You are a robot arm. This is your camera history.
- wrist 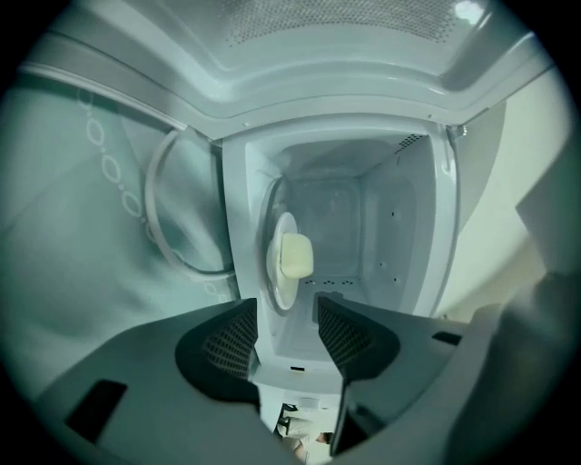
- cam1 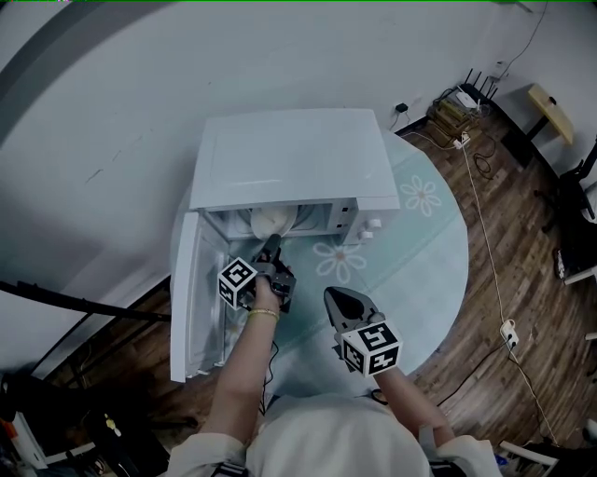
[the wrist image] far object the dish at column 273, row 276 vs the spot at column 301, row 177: The spot at column 301, row 177.
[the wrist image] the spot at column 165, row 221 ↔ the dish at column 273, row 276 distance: 11.7 cm.
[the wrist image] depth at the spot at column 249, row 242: 14.2 cm.
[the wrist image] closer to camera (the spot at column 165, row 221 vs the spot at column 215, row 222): The spot at column 165, row 221.
